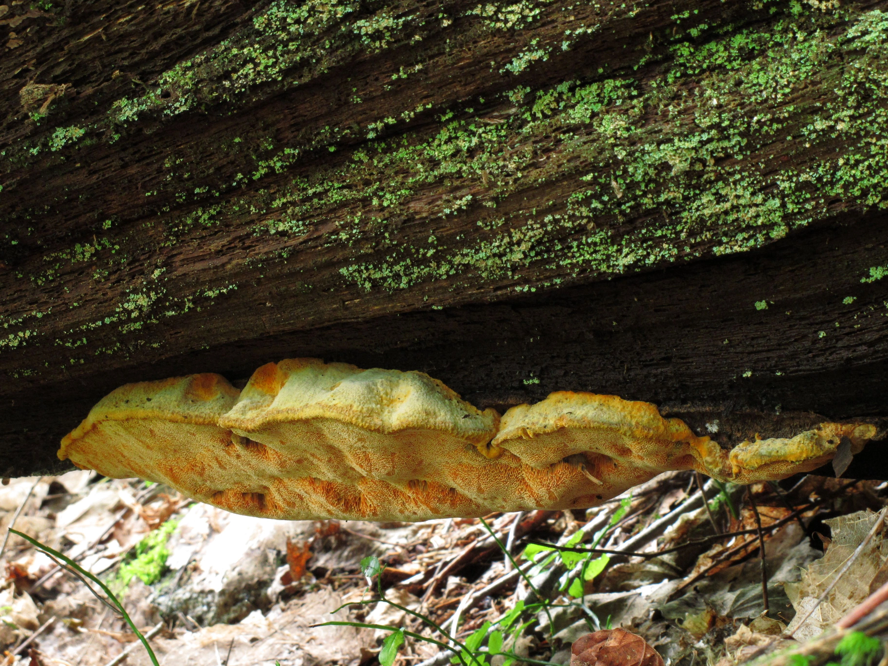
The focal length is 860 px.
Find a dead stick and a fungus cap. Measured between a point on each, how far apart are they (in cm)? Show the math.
Dead stick: at (684, 544), depth ≈ 29.8 cm
Fungus cap: at (407, 446), depth ≈ 21.8 cm
Offset in the image plane ≈ 10.3 cm
Depth offset = 29.8 - 21.8 = 8.0 cm
Straight-line distance = √(offset in the image plane² + depth offset²) = √(10.3² + 8.0²) = 13.0 cm
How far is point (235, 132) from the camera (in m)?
0.207
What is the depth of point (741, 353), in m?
0.198
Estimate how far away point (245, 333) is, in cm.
22.2
